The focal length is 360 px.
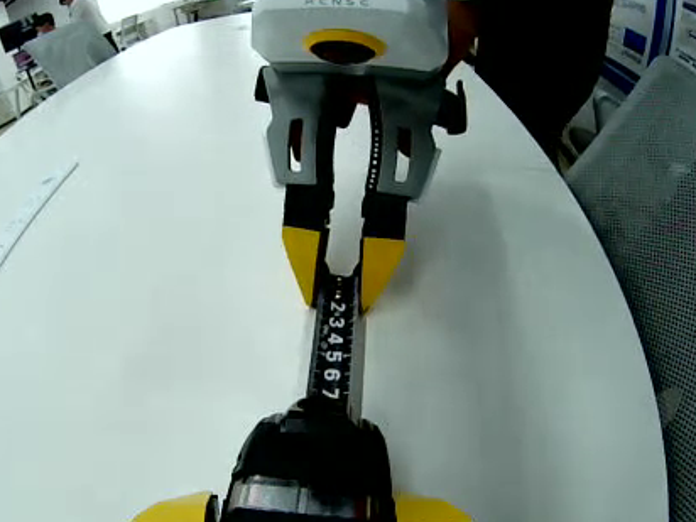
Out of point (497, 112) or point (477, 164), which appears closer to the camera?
point (477, 164)

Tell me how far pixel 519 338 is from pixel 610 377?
7.5cm

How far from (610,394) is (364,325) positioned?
0.168 metres

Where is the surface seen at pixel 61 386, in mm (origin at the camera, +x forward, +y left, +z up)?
(165, 183, -72)

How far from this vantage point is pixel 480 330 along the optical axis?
0.201 meters

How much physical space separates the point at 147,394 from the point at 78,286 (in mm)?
126

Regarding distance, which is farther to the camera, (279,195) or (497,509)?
(279,195)

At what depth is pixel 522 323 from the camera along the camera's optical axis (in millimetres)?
206

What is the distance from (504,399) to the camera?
0.171m

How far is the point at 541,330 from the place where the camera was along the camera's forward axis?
0.663ft

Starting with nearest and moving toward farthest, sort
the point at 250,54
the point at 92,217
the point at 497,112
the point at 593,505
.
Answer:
the point at 593,505 → the point at 92,217 → the point at 497,112 → the point at 250,54

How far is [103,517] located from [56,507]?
37 millimetres

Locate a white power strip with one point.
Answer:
(0, 252)

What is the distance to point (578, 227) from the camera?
27.8cm

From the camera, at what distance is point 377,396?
0.566ft

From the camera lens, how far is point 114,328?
0.644 feet

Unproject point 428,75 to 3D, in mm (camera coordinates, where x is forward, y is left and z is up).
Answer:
(155, -40, 91)

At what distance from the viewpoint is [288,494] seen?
0.071 metres
